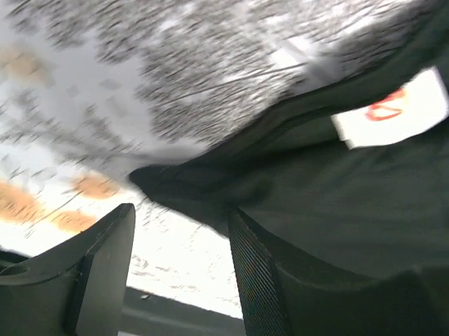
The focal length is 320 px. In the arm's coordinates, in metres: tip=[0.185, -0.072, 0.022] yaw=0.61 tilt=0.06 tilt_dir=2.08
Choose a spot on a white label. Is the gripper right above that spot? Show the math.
White label: pixel (413, 109)
Where the gripper would land: (178, 197)
Error right in the picture ≈ 0.078 m
Error up in the picture ≈ 0.059 m
Picture right, in the arm's axes = (cos(yaw), sin(yaw)) = (cos(0.61), sin(0.61)) = (0.820, 0.573)
Picture up, in the arm's axes = (-sin(yaw), cos(yaw)) = (-0.573, 0.820)
Move = error right * picture right + error up * picture up = 0.078 * (0.820, 0.573) + 0.059 * (-0.573, 0.820) = (0.030, 0.093) m
Target = tip + move = (0.185, -0.072) + (0.030, 0.093) = (0.215, 0.021) m
Length of the move = sqrt(0.030^2 + 0.093^2) = 0.098 m
Lined up (within 0.02 m)? 0.098 >= 0.02, so no
